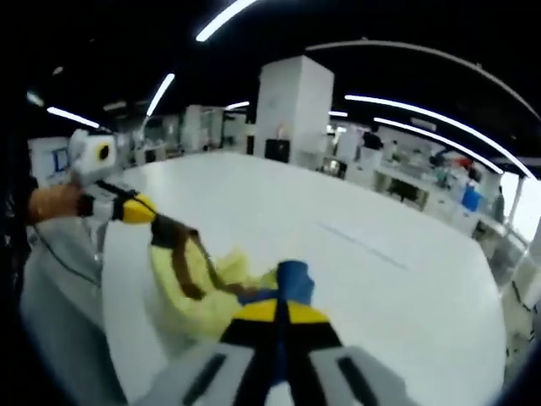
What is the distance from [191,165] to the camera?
3.656 ft

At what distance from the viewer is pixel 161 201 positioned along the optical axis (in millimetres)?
564

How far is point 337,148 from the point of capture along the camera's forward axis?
2287 millimetres

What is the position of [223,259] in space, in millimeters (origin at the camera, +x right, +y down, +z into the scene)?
(-107, 79, 332)

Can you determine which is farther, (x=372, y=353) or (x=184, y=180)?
(x=184, y=180)

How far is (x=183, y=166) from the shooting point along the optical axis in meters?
1.097

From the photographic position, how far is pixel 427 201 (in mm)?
1582

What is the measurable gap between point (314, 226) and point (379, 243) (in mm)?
185

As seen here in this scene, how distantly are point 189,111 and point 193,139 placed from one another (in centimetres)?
98.3

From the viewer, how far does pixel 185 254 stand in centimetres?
19.3

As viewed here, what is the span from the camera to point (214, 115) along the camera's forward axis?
4772 millimetres

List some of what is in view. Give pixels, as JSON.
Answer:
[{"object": "yellow garment", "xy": [201, 314]}, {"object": "blue cloth", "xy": [294, 279]}]

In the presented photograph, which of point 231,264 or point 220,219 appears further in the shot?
point 220,219

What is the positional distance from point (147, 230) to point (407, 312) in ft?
2.088

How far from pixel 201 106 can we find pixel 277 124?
11.486 feet

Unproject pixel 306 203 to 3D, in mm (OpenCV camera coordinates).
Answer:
(100, -55, 615)

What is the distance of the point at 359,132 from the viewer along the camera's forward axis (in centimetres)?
204.9

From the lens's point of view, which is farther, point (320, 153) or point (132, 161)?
point (132, 161)
